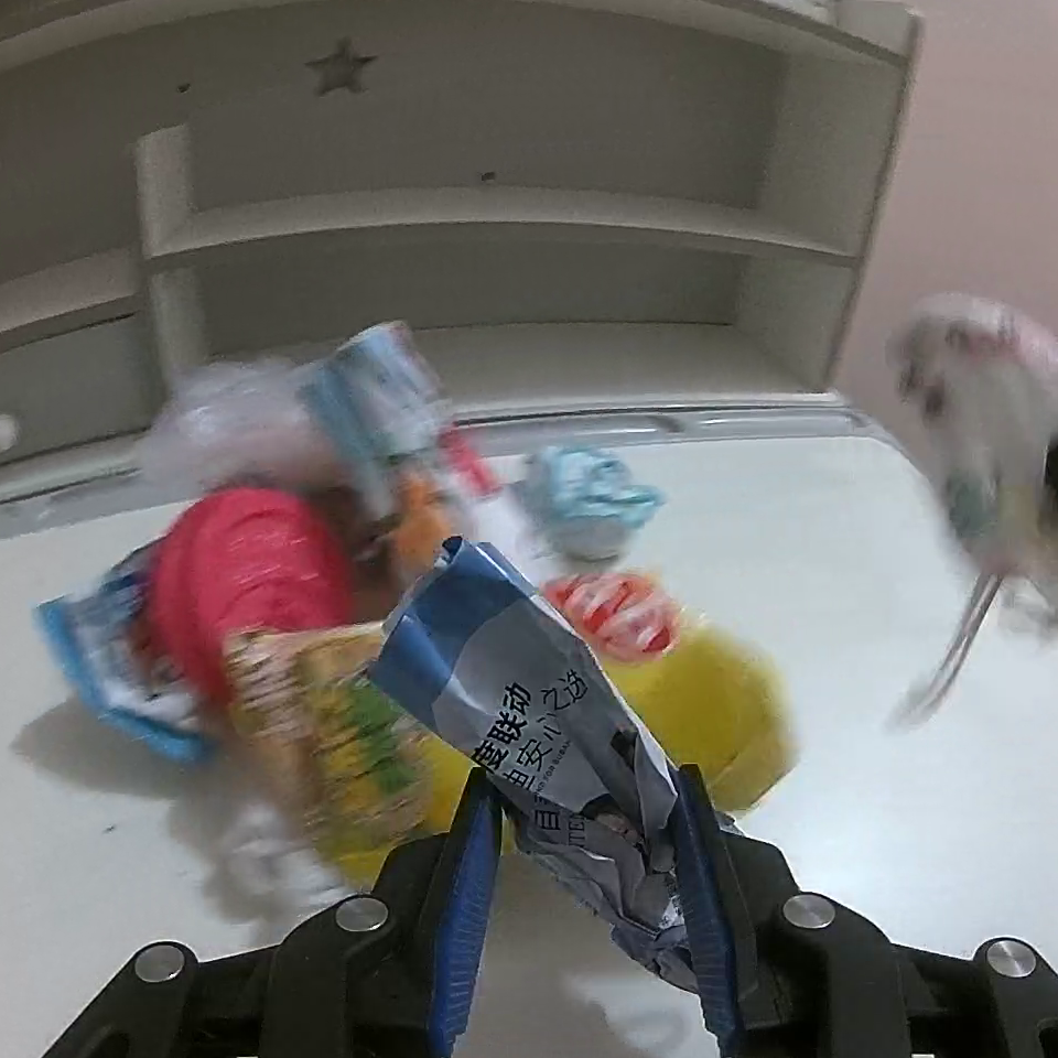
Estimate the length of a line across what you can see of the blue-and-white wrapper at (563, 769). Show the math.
True size ≈ 2.6 cm
Edge pixels: (514, 814), (630, 711)
Size in the image = √((630 - 514)² + (814 - 711)²) = 155 px
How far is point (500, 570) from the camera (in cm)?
10.1
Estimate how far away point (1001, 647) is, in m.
0.320
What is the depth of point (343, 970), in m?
0.067
